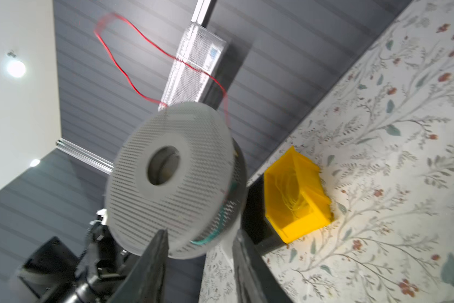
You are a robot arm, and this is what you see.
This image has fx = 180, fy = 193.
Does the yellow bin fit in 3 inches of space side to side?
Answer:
no
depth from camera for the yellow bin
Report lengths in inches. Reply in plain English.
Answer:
The yellow bin appears at a camera distance of 14.7 inches.
